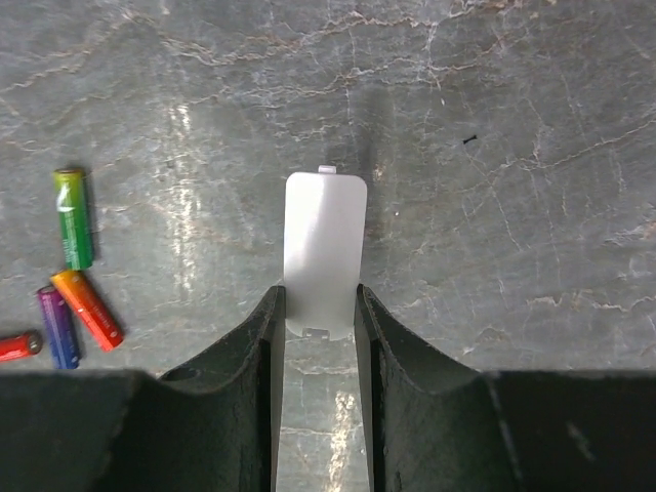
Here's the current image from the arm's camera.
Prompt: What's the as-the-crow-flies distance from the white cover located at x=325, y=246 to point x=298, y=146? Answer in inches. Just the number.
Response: 1.9

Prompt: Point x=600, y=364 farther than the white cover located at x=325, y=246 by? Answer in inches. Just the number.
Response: 2.2

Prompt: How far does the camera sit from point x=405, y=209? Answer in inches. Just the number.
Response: 6.8

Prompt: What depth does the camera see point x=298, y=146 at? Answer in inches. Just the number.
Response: 6.5

